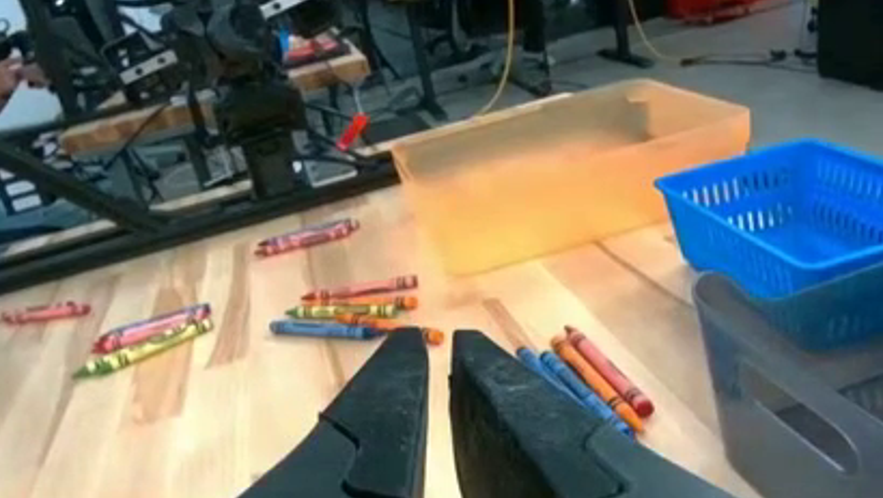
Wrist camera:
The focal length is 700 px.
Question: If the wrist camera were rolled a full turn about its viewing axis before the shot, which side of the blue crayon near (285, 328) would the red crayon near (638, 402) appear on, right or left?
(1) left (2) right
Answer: 2

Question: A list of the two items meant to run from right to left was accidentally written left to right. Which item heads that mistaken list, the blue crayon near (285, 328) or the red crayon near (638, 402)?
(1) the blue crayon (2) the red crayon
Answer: 1

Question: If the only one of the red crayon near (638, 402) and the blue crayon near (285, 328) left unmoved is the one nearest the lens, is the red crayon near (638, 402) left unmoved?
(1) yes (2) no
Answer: 1

